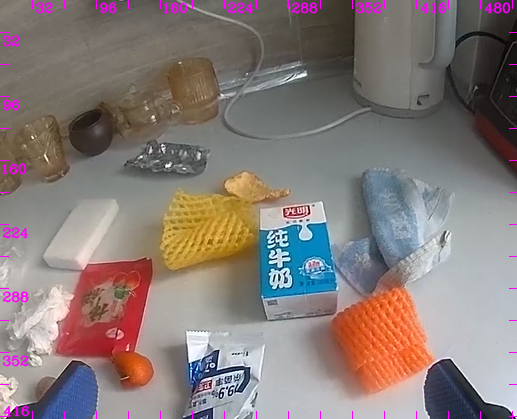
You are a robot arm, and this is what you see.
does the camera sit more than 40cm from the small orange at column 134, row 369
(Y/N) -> N
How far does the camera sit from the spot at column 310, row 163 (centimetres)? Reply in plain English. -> Estimated at 50.0cm.
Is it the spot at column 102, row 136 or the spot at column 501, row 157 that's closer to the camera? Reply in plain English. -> The spot at column 501, row 157 is nearer the lens.
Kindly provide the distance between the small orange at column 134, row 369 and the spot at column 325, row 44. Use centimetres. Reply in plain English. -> I get 59.1cm.
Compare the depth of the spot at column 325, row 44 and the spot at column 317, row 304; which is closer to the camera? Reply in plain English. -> The nearer one is the spot at column 317, row 304.
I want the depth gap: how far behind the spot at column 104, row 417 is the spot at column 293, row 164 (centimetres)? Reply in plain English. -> by 20.9cm
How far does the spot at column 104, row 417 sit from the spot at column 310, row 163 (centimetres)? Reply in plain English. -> Approximately 37.4cm.
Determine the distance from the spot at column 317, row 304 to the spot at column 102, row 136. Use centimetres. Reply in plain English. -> Just about 43.3cm.
